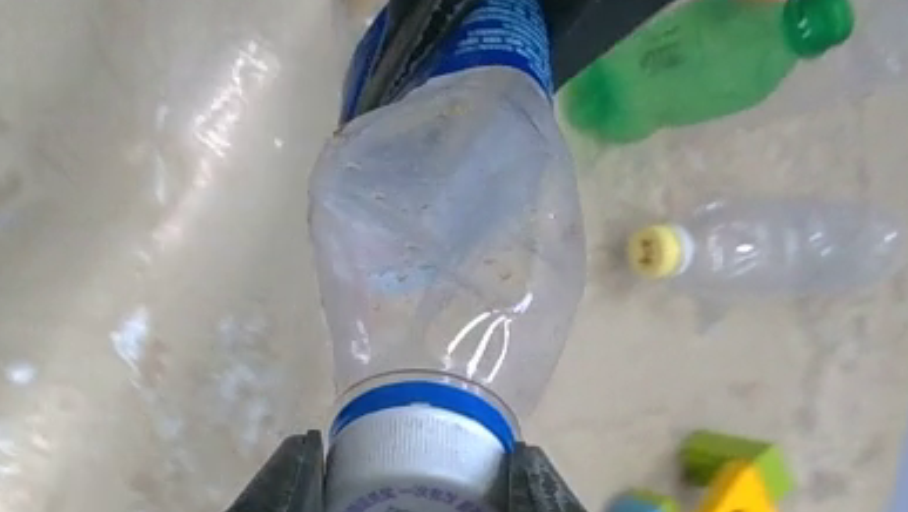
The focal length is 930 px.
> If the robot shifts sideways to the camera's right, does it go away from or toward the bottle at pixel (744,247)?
Toward
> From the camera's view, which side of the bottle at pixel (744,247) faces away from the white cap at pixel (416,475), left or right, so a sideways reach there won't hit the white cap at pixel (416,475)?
Right
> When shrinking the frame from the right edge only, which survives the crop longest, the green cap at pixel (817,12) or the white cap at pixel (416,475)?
The white cap
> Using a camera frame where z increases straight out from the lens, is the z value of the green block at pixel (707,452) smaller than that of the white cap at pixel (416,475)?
No
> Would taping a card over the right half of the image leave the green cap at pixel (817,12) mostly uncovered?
No
